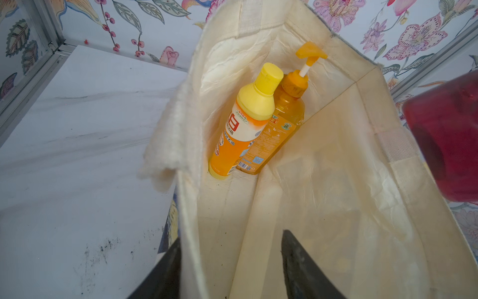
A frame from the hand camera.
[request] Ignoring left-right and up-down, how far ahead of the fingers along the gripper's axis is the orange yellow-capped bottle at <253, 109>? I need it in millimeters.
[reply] The orange yellow-capped bottle at <253, 109>: 142 millimeters.
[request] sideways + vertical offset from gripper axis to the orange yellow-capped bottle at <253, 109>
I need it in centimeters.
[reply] It's 2.0 centimeters to the right and 3.2 centimeters up.
